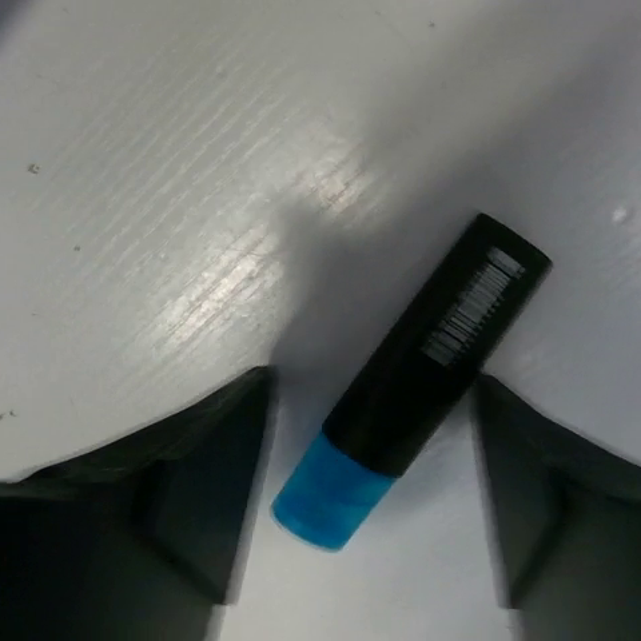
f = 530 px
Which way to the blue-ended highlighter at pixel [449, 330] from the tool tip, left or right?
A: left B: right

B: right

